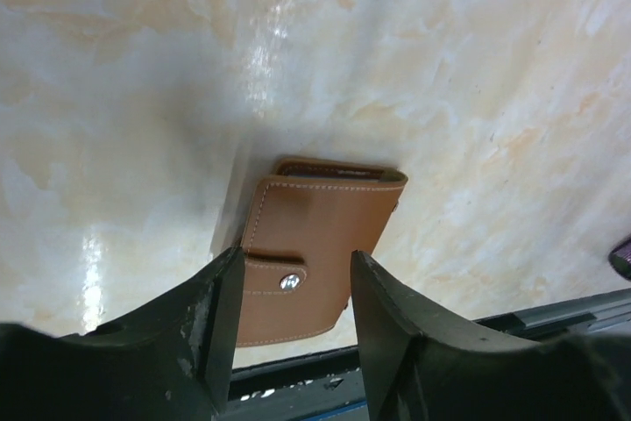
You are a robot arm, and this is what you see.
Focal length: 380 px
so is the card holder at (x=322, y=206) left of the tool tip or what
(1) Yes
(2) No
(2) No
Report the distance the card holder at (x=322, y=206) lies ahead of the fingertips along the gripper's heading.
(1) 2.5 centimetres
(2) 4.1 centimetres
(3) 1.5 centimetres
(1) 2.5 centimetres
